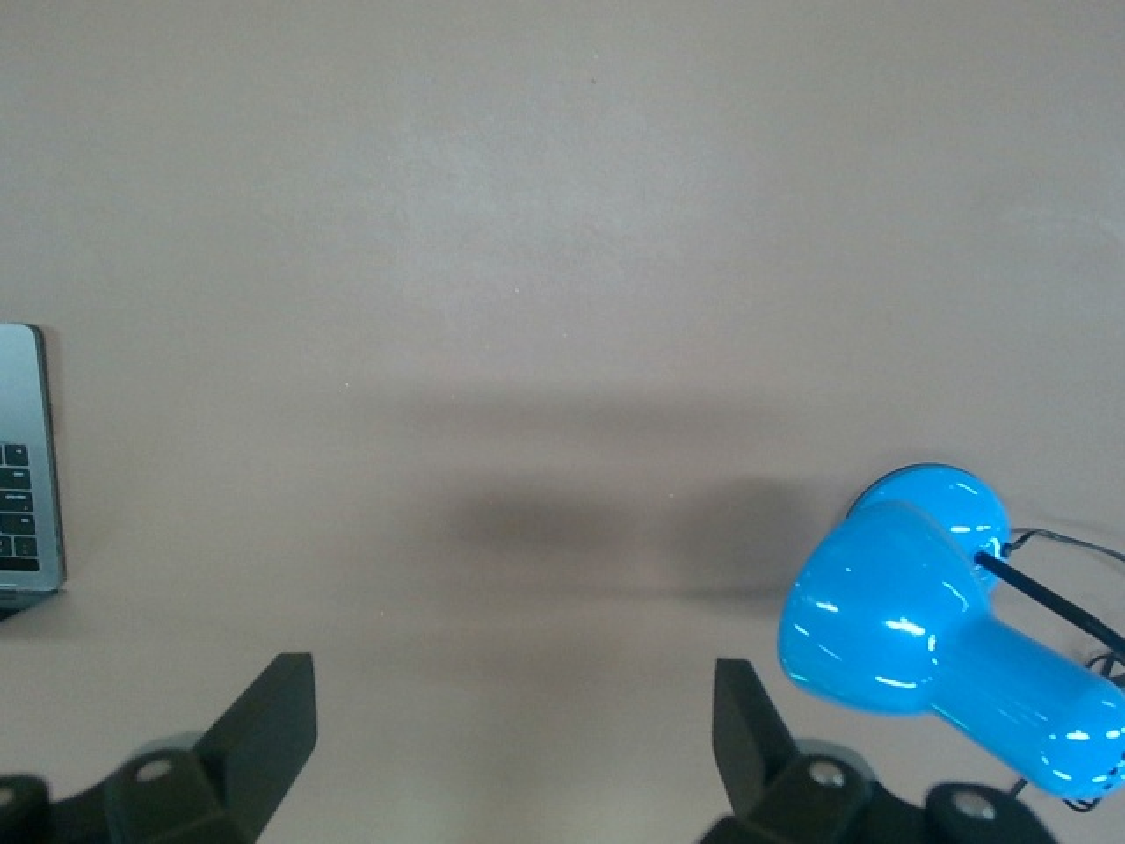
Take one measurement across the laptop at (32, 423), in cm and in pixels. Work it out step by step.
Actual size ≈ 22.1 cm
Edges: (32, 327), (32, 603)
Apparent size = 603 − 327 = 276 px
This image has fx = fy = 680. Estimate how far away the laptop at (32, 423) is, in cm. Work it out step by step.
Depth = focal length × actual size / apparent size = 680 × 22.1 / 276 = 54.4 cm
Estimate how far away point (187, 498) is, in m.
0.53
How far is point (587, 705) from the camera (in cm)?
58.2
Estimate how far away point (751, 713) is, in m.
0.12
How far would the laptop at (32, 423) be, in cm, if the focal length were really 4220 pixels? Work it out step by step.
Depth = focal length × actual size / apparent size = 4220 × 22.1 / 276 = 337.9 cm
